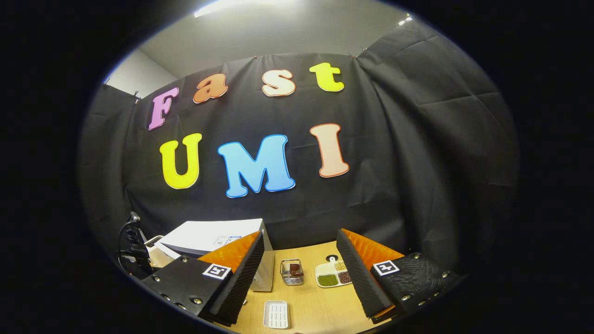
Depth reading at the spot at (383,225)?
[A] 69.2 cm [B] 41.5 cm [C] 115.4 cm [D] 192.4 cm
A
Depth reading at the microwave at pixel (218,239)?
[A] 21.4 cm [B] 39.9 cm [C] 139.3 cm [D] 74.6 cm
B
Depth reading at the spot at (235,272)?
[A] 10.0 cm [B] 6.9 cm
B
